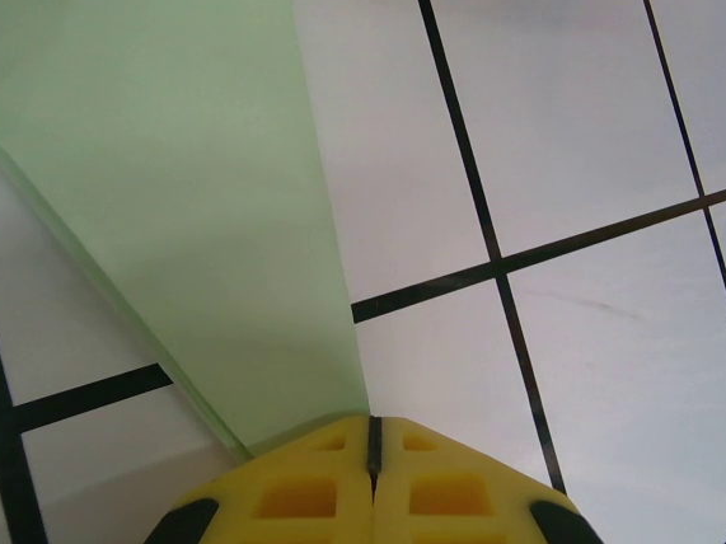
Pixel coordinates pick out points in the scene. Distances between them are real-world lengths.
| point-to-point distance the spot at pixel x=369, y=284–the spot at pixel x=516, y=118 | 2.5 in |
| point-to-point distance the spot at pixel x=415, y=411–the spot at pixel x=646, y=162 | 4.5 in |
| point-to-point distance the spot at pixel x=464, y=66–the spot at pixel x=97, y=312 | 3.9 in |
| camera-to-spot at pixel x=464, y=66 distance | 4.9 in |
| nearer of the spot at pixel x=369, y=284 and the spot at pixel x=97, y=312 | the spot at pixel x=97, y=312 |
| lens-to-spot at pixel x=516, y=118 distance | 5.1 in |
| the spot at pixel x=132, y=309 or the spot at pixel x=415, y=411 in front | the spot at pixel x=132, y=309 |
